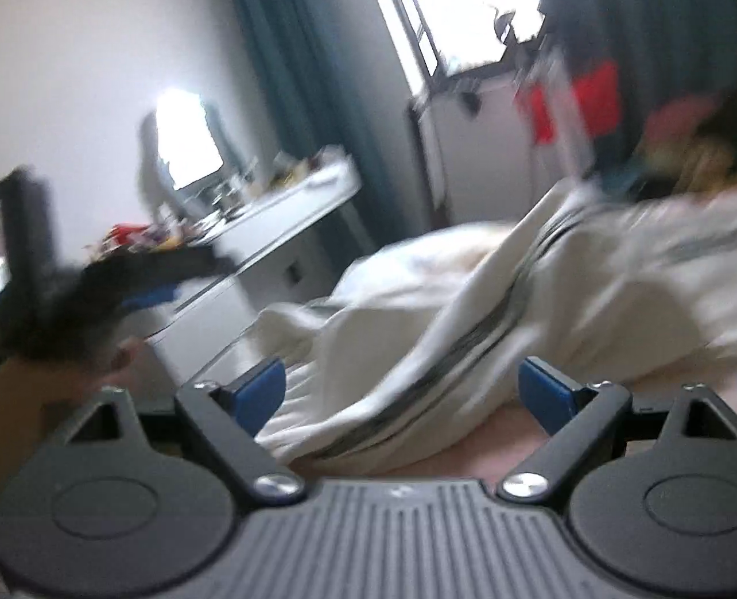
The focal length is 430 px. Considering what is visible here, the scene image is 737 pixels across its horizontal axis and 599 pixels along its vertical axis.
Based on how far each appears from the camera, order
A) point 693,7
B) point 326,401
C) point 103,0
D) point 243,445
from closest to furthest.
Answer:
point 243,445 → point 326,401 → point 693,7 → point 103,0

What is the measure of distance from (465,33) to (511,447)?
1.79 metres

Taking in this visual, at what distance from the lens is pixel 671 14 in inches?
35.55

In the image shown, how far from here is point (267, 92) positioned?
1978 mm

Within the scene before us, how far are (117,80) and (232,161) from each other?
67.8cm

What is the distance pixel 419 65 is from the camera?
5.543 ft

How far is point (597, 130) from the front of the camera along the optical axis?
3.368 ft

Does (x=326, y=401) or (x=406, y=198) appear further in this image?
(x=406, y=198)

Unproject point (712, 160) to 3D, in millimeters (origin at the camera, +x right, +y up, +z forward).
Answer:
(891, 345, 796)

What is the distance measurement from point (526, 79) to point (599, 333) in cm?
95.3

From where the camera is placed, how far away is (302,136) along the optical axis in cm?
198.6

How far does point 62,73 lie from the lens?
3.934 ft

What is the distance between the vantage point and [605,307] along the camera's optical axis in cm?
32.1

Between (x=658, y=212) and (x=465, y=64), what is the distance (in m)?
1.43

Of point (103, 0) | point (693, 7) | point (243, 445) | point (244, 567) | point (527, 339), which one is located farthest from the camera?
point (103, 0)

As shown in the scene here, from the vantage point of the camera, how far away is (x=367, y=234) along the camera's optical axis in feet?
6.79

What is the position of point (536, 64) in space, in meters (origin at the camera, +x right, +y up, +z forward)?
(0.428, 0.604, 0.919)

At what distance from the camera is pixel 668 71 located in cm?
101.7

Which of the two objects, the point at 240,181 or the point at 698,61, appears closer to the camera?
the point at 698,61

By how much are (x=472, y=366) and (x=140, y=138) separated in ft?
5.69

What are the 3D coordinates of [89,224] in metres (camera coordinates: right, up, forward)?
(-1.063, 0.255, 1.349)

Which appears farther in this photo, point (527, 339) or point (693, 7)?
point (693, 7)

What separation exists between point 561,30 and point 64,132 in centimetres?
188.4
